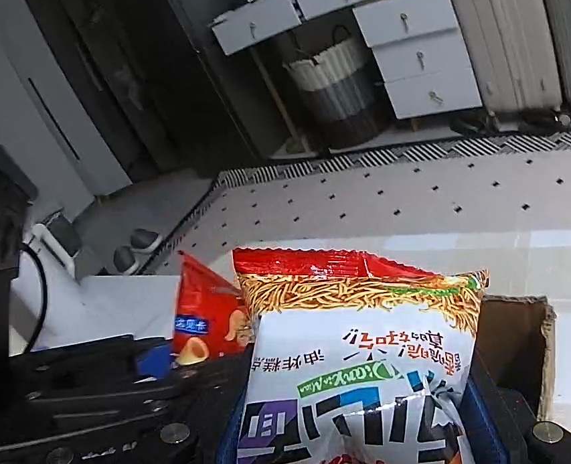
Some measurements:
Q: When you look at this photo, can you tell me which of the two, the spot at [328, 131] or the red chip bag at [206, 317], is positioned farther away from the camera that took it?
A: spot at [328, 131]
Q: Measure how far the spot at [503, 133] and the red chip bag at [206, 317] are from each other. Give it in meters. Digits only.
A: 1.52
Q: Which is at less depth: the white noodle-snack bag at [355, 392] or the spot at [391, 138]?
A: white noodle-snack bag at [355, 392]
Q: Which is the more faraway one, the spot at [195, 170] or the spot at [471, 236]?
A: spot at [195, 170]
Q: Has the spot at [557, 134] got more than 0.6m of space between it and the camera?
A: yes
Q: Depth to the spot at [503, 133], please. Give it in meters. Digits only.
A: 1.37
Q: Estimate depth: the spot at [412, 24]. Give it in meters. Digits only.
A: 1.35
